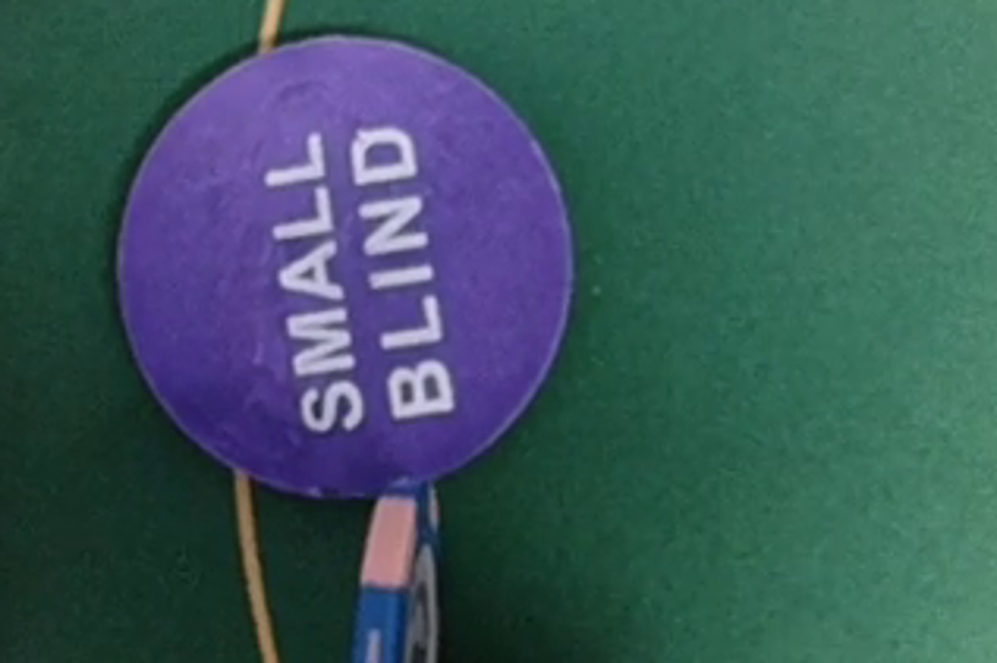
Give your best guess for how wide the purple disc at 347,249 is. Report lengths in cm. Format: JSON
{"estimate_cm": 5}

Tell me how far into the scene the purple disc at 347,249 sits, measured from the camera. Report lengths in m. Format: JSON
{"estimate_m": 0.11}

